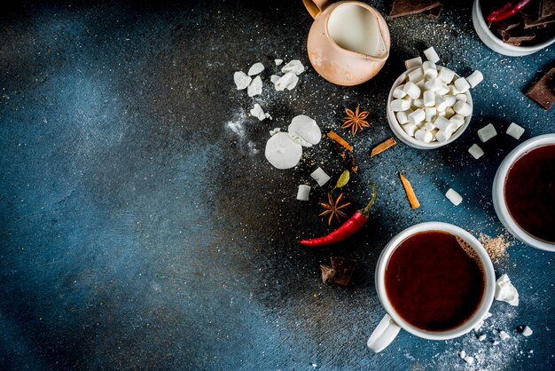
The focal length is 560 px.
The red chili pepper at (345, 226) lies at roughly 497 millimeters from the camera.
Pixel (490, 86) is at a depth of 507 millimeters.
Measured from the camera, the mug handle at (383, 334) is 450 millimeters away.
The white cup with dark drink at (432, 284) lies at roughly 464 millimeters from the camera.
Measured point to point, the mug handle at (383, 334) and the white bowl of marshmallow at (430, 103) are 190 millimeters apart.
